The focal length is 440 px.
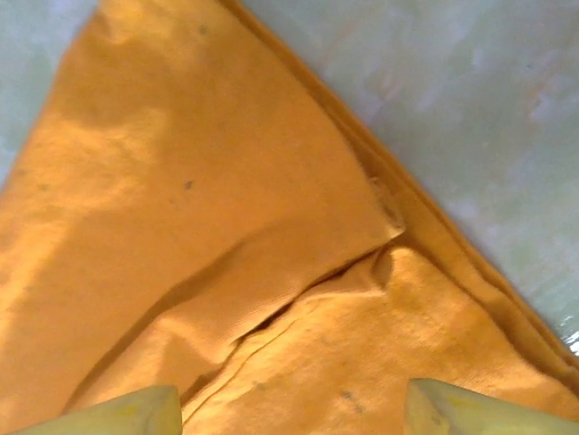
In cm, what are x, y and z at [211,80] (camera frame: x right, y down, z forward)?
(-2.4, -4.1, 13.5)

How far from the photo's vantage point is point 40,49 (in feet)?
0.523

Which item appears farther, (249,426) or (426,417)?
(249,426)

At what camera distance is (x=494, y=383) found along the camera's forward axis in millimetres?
131

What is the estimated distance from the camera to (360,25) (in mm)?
121

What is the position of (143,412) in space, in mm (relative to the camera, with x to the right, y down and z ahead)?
(-25, 34, 76)

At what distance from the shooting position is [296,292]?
4.95 inches

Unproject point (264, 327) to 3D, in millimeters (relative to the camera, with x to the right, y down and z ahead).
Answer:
(-8, 34, 138)

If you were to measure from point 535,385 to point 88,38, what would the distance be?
6.93 inches

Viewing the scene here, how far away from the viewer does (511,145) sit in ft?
0.378

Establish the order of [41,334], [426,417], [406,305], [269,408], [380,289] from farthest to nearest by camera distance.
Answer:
[41,334] → [269,408] → [406,305] → [380,289] → [426,417]

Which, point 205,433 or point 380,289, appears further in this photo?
point 205,433

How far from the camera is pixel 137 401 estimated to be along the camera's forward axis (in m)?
0.081

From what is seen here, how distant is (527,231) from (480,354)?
38 mm

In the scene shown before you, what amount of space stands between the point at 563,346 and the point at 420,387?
0.210ft

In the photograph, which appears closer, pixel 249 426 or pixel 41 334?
pixel 249 426

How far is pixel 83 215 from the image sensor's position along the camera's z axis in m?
0.164

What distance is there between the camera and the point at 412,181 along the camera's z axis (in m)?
0.126

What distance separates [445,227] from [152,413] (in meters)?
0.088

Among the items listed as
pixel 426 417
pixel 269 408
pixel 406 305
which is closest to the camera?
pixel 426 417

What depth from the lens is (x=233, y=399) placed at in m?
0.165

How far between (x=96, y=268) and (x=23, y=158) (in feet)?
0.155
